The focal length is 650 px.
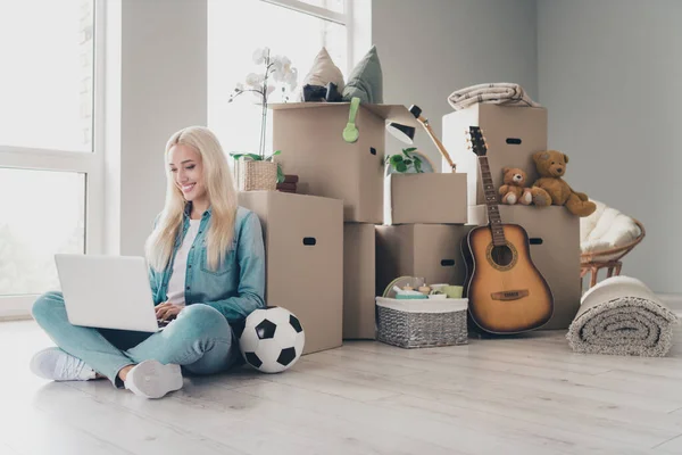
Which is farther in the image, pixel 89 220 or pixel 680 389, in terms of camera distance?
pixel 89 220

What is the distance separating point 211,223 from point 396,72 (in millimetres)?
2934

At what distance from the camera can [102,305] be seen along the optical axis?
158cm

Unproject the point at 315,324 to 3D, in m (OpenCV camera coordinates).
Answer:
(-0.09, 0.33, 2.18)

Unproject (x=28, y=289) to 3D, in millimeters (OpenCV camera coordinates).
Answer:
(-1538, 305, 3211)

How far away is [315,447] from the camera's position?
3.78 feet

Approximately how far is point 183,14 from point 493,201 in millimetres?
1917

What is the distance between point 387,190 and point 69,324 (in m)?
1.39

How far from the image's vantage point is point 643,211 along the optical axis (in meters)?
4.76

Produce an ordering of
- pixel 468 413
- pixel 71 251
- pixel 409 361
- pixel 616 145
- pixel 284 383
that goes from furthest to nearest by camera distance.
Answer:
pixel 616 145, pixel 71 251, pixel 409 361, pixel 284 383, pixel 468 413

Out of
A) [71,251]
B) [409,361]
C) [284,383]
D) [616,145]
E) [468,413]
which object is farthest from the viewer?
[616,145]

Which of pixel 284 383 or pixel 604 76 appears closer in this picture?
pixel 284 383

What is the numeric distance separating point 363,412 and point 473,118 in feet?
5.98

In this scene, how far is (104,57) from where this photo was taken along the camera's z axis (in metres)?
3.31

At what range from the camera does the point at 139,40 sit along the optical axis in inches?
128

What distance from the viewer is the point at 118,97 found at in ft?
10.5

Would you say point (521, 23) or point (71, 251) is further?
point (521, 23)

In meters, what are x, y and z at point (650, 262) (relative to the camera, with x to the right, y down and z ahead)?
(2.24, 0.25, 4.71)

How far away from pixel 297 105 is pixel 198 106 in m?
1.29

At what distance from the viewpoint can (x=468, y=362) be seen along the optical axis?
78.7 inches

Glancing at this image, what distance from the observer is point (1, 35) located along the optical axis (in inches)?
125

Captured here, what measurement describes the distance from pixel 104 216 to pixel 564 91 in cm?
380

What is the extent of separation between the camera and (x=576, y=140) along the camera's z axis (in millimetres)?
5215
